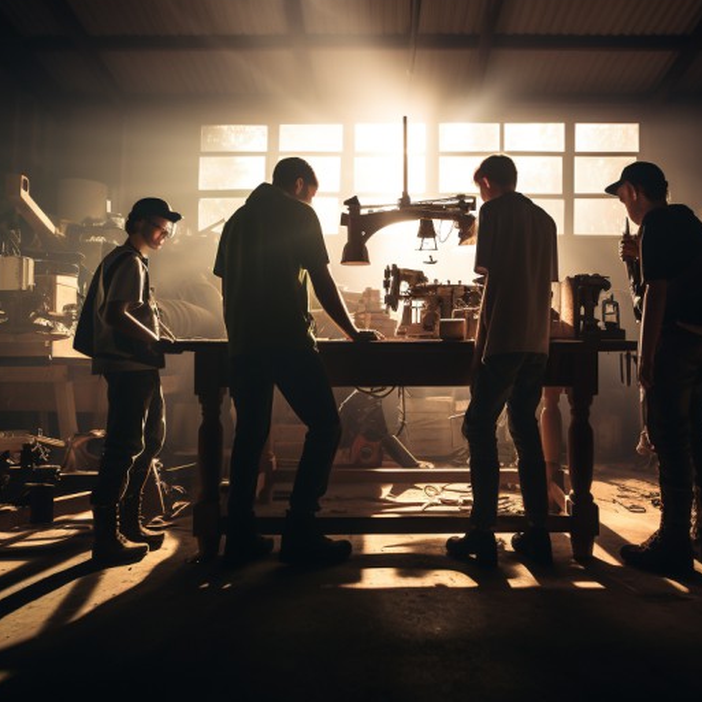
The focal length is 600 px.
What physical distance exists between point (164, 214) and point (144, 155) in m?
6.72

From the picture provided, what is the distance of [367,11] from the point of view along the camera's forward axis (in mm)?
7277

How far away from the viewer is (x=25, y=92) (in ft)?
27.9

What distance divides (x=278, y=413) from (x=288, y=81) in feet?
15.9

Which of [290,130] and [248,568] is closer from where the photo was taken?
[248,568]

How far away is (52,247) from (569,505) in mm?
7370

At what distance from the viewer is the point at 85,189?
28.0 feet

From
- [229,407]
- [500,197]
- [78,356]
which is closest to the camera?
[500,197]

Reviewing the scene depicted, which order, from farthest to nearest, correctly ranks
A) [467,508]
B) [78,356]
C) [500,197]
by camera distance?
[78,356] → [467,508] → [500,197]

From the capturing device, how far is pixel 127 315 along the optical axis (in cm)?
305

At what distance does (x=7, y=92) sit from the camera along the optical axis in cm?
823

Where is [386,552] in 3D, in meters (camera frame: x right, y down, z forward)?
(0.20, 1.09, 3.33)

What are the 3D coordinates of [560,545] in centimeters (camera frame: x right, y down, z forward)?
(121, 111, 347)

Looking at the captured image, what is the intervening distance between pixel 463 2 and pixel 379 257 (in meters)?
3.61

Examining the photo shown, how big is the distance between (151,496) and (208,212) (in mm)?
6062

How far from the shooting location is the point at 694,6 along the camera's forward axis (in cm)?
695

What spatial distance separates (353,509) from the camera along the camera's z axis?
439 centimetres

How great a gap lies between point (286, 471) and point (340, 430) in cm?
194

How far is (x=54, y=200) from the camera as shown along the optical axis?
901cm

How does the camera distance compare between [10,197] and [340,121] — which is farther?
[340,121]

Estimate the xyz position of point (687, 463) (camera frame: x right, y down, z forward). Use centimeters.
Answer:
(166, 55, 291)

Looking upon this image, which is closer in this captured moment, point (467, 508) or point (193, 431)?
point (467, 508)

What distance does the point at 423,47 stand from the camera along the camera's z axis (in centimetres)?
770
